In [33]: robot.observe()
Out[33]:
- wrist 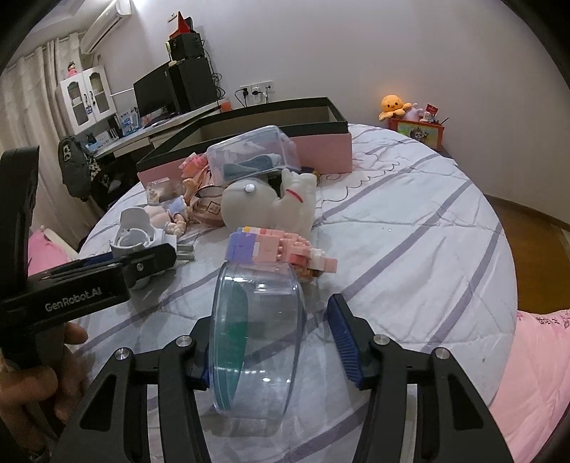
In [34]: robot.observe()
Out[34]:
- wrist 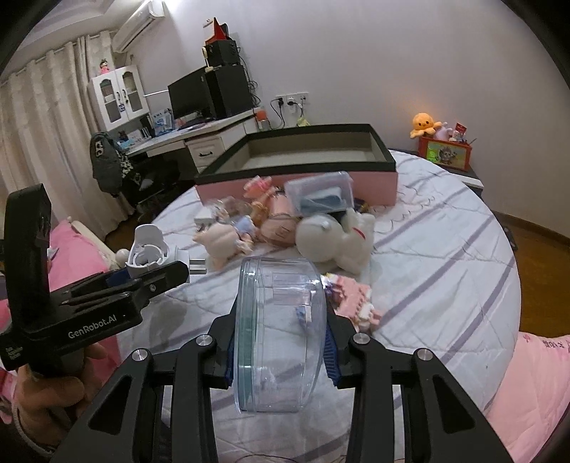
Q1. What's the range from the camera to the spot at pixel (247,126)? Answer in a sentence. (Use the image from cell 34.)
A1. The range from the camera to the spot at pixel (247,126) is 1327 mm.

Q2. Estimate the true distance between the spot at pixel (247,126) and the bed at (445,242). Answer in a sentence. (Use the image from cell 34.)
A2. The segment joining the spot at pixel (247,126) and the bed at (445,242) has a length of 1449 mm.

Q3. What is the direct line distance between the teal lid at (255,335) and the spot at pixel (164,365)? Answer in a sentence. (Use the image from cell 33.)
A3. The 3D distance between the teal lid at (255,335) and the spot at pixel (164,365) comes to 35 mm.

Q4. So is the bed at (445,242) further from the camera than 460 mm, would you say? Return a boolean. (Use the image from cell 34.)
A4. false

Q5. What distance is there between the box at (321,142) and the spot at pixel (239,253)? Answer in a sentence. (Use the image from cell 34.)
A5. In the real scene, the box at (321,142) and the spot at pixel (239,253) are separated by 332 mm, point to point.

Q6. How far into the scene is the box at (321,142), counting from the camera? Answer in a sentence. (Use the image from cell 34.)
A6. The distance from the camera to the box at (321,142) comes out to 437 mm.

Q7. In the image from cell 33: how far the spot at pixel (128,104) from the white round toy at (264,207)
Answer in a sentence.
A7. In the real scene, the spot at pixel (128,104) and the white round toy at (264,207) are separated by 2543 mm, point to point.

